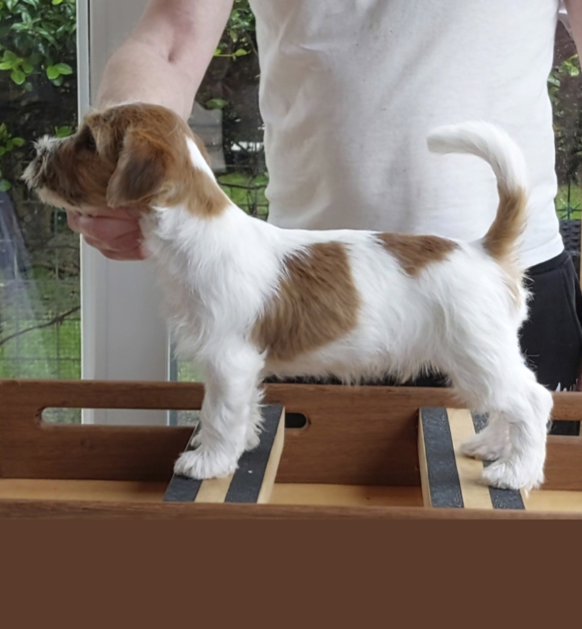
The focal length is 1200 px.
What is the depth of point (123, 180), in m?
0.815
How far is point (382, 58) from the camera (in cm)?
96.0
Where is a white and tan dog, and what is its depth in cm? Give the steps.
Position in the image: (315, 288)
Edges: (28, 171), (549, 393)
Size in the image = sqrt((549 - 28)^2 + (393 - 171)^2) = 566 px
Real size ≈ 41.0 cm
Depth = focal length * real size / size in the image = 1200 * 41.0 / 566 = 86.9 cm
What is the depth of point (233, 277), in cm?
85.8
